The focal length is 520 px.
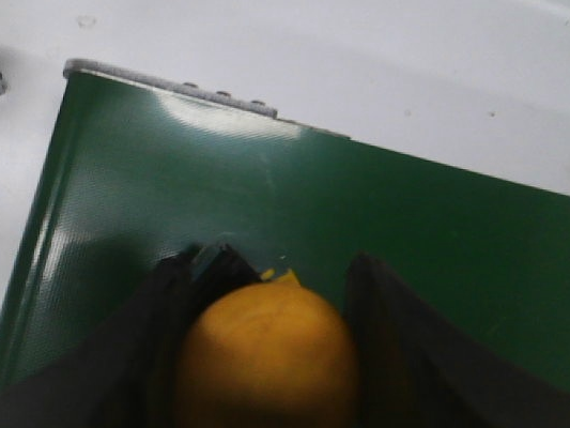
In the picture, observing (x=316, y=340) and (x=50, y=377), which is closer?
(x=50, y=377)

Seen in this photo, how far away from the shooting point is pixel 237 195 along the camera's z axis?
0.645 feet

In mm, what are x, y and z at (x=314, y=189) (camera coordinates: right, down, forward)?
(12, -9, 206)

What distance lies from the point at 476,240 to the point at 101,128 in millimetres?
156

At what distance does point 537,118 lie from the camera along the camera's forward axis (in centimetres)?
32.5

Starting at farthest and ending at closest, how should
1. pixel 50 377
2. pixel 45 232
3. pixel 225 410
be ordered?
pixel 45 232 > pixel 225 410 > pixel 50 377

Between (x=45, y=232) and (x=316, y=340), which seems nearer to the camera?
(x=316, y=340)

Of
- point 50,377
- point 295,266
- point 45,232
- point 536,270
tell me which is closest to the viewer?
point 50,377

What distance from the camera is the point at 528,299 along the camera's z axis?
228 millimetres

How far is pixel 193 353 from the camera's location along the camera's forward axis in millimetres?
112

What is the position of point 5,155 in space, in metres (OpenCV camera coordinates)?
(-0.130, -0.027, 0.240)

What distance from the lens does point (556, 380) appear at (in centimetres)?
22.7

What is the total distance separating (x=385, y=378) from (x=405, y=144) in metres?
0.215

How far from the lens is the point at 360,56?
29.7 cm

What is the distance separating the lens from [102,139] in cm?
18.5

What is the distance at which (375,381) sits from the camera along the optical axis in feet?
0.349

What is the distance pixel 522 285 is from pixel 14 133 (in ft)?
0.775

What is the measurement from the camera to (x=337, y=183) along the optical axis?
8.22 inches

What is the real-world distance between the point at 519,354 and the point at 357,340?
134 millimetres

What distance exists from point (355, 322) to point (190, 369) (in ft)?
0.124

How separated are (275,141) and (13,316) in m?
0.109

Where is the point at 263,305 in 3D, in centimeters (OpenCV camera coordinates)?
(-0.5, 2.0, 11.5)
